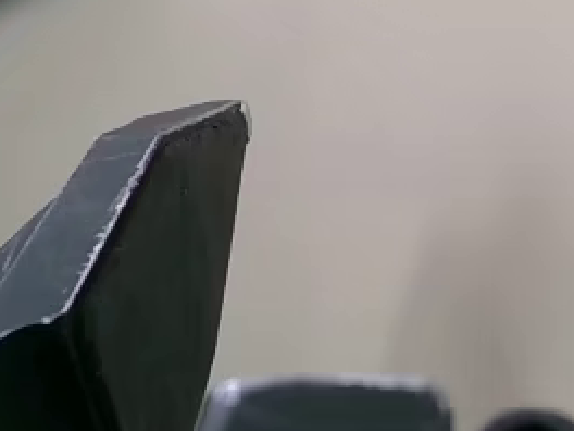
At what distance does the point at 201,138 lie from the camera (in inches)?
3.47

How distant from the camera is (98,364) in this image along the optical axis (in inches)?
2.58

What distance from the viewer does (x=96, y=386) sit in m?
0.066

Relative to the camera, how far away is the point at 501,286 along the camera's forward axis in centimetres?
11.9

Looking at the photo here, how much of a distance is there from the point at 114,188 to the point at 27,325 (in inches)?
0.58

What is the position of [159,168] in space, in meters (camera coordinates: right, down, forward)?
(-0.011, -0.004, 0.077)

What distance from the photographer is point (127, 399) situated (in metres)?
0.070

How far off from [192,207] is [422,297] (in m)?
0.048

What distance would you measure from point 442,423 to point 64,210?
0.112 ft

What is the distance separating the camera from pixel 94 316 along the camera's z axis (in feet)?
0.212

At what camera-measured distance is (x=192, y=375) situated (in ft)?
0.270

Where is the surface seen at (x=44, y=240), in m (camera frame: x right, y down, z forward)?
(-0.018, 0.002, 0.069)

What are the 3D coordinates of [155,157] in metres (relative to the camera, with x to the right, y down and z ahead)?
(-0.011, -0.005, 0.077)

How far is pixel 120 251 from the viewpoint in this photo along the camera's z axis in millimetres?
68

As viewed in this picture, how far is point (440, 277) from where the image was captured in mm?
122
